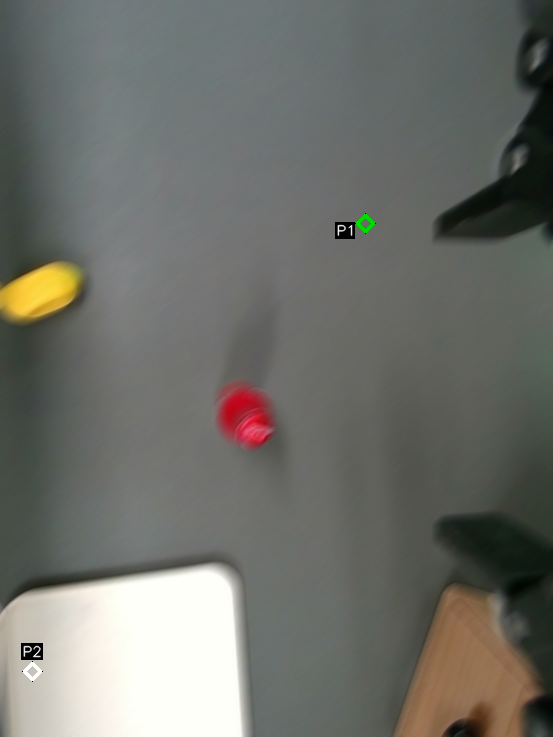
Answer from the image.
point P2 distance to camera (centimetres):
55.4
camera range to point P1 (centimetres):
61.6
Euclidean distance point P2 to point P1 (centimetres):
67.7
